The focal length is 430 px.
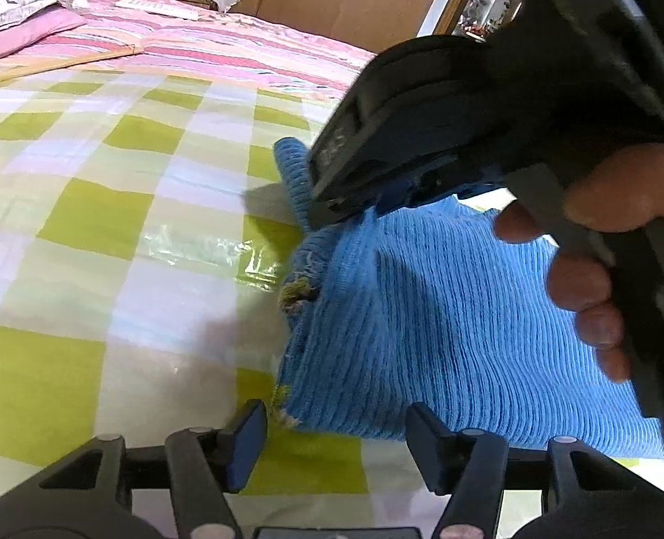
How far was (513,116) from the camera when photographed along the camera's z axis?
0.332ft

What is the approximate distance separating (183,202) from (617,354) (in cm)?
23.3

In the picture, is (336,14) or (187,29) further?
(336,14)

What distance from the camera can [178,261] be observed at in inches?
8.09

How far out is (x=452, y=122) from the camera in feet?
0.357

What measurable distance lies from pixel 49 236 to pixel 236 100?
0.296 m

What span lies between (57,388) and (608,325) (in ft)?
0.632

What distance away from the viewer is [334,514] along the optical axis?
0.453 feet

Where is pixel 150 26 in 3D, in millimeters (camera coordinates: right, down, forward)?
(-349, -484, 670)

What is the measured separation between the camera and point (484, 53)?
91 mm

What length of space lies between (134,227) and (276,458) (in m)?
0.143

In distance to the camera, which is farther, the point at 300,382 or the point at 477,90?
the point at 300,382

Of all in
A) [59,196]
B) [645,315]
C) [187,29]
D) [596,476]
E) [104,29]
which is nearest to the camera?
[596,476]

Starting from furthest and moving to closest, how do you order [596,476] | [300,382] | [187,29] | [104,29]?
[187,29], [104,29], [300,382], [596,476]

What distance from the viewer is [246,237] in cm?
24.0

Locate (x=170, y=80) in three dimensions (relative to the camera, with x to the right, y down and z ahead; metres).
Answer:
(-0.187, -0.226, 0.435)

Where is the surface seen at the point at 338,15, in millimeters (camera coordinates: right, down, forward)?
(29, -1325, 1902)

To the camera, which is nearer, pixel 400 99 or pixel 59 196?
pixel 400 99

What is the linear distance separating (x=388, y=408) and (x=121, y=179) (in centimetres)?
20.7

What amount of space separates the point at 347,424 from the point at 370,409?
1.1cm

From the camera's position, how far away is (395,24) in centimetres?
197.1

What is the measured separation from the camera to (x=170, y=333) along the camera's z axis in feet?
0.567

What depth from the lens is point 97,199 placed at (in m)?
0.215
